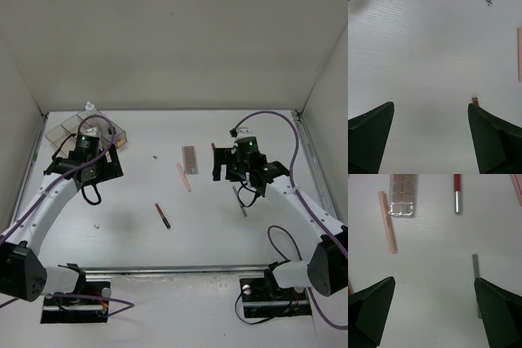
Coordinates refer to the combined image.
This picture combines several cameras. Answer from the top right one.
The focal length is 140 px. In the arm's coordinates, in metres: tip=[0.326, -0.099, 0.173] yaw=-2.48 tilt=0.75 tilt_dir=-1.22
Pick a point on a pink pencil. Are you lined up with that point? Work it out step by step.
Pink pencil: at (520, 54)
Where the gripper would land if lowered straight down: (412, 84)
Offset right in the image: about 0.254 m
Offset up in the image: about 0.067 m
Image right, in the arm's axes = (cos(yaw), sin(yaw)) = (cos(-2.48), sin(-2.48)) = (-0.789, -0.614)
Image up, in the arm's axes = (-sin(yaw), cos(yaw)) = (0.614, -0.789)
Move = offset right * image right + offset up * image up = 0.254 * (-0.789, -0.614) + 0.067 * (0.614, -0.789) = (-0.159, -0.209) m
Target = tip + move = (0.326, -0.099) + (-0.159, -0.209) = (0.167, -0.308) m
Length of the move = sqrt((-0.159)^2 + (-0.209)^2) = 0.263 m
Lined up (within 0.02 m)? 0.263 >= 0.02, so no
